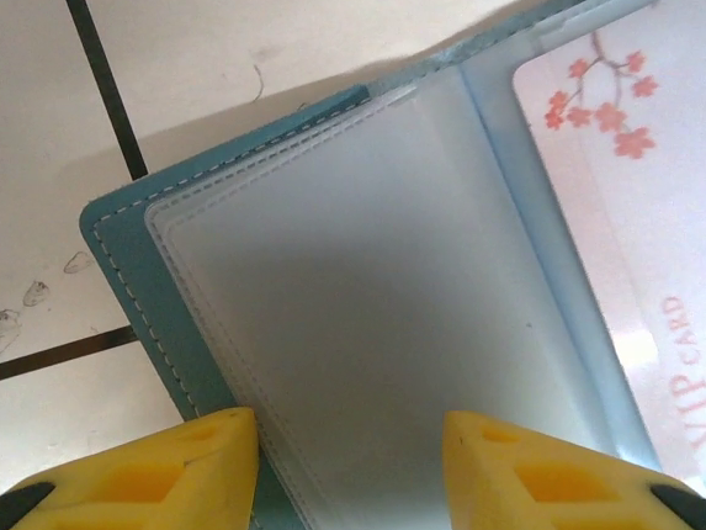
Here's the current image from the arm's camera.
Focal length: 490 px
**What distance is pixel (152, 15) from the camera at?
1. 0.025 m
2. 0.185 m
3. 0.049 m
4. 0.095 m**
4.

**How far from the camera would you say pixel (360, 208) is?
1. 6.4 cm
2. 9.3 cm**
2.

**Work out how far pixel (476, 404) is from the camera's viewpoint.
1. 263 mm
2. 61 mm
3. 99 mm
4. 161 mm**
3.

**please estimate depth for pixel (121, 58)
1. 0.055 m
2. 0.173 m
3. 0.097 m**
3.

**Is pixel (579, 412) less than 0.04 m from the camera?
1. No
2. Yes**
1.

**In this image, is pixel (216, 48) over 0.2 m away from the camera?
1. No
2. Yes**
1.

